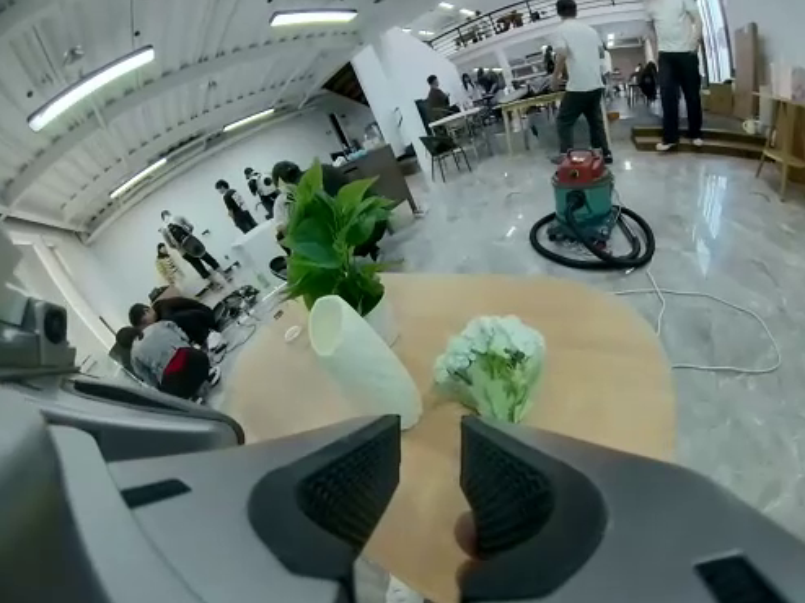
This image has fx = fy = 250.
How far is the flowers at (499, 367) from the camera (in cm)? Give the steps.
Real size ≈ 11.3 cm
Endpoints: (451, 338), (536, 389)
Apparent size = sqrt((536 - 451)^2 + (389 - 338)^2) = 99 px
Depth = focal length * real size / apparent size = 250 * 11.3 / 99 = 28.5 cm
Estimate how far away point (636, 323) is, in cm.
30.4
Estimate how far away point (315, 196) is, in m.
0.287
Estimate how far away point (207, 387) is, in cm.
144.8
